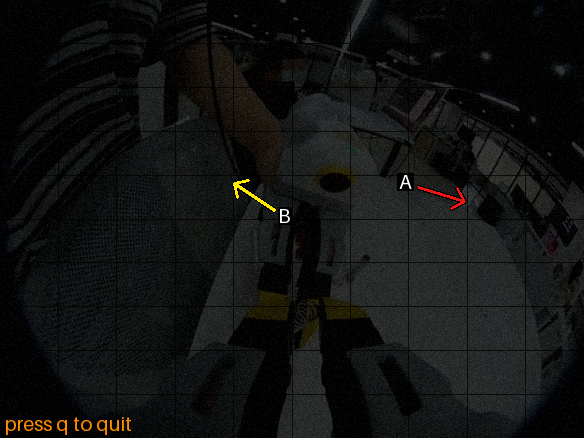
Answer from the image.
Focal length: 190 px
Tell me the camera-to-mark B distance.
About 32.7 cm.

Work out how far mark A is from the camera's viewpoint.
307.4 cm from the camera.

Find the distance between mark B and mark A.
Around 459.5 cm, point to point.

